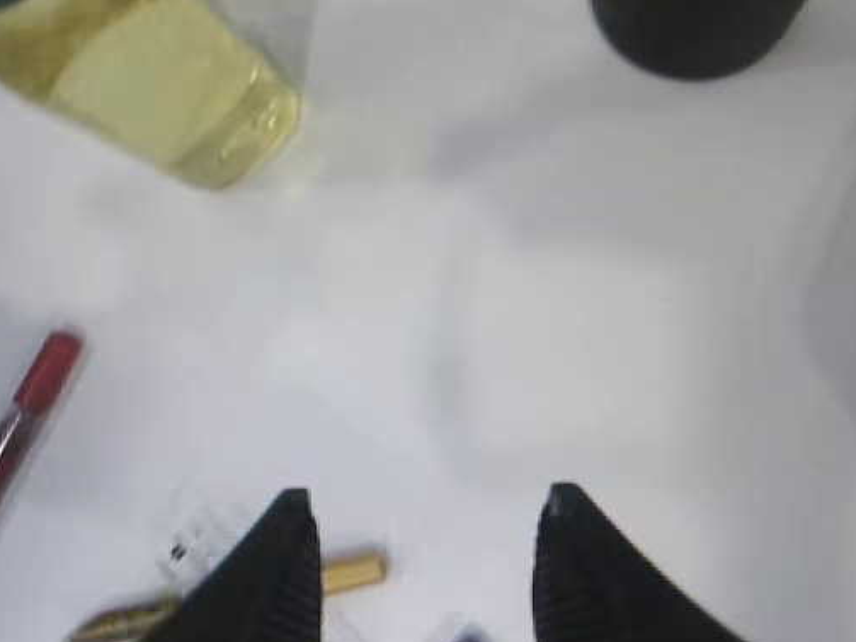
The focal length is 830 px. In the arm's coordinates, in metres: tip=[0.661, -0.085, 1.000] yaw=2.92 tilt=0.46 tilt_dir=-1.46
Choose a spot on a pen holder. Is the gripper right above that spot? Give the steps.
Pen holder: pixel (690, 17)
Where the gripper would land: (494, 401)
Gap right in the image ≈ 0.065 m
Gap up in the image ≈ 0.127 m
Image right, in the arm's axes = (cos(yaw), sin(yaw)) = (cos(2.92), sin(2.92)) = (-0.976, 0.220)
Image up, in the arm's axes = (-sin(yaw), cos(yaw)) = (-0.220, -0.976)
Move = gap right × image right + gap up × image up = 0.065 × (-0.976, 0.220) + 0.127 × (-0.220, -0.976) = (-0.091, -0.110) m
Target = tip + move = (0.661, -0.085) + (-0.091, -0.110) = (0.570, -0.195) m
Length of the move = √((-0.091)² + (-0.110)²) = 0.143 m
Lined up (within 0.02 m)? 0.143 ≥ 0.02, so no
